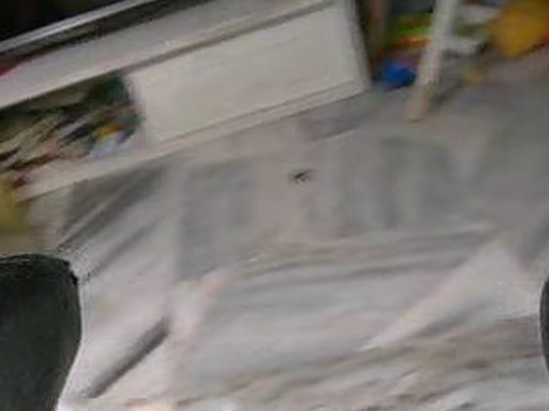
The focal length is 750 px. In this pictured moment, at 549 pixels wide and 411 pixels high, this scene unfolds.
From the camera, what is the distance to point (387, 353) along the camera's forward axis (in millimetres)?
1145

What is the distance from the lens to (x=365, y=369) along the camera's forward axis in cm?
113.0

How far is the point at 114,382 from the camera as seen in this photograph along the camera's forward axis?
4.154 ft

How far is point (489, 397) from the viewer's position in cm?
102.5
